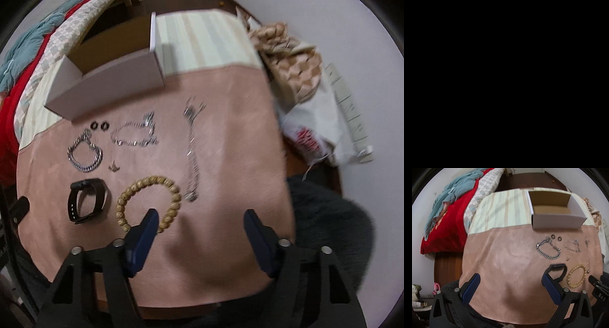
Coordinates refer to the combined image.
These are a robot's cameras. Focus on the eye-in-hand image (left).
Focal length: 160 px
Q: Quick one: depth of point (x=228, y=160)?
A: I'd say 171 millimeters.
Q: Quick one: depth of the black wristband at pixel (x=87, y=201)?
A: I'd say 167 millimeters.
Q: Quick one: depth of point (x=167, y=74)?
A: I'd say 190 millimeters.
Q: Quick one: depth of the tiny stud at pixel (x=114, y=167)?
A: I'd say 172 millimeters.
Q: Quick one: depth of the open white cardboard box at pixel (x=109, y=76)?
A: I'd say 133 millimeters.
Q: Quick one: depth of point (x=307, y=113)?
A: I'd say 463 millimeters.
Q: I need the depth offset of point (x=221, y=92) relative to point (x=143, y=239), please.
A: Around 104 millimeters deeper.
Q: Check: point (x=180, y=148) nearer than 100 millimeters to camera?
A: no
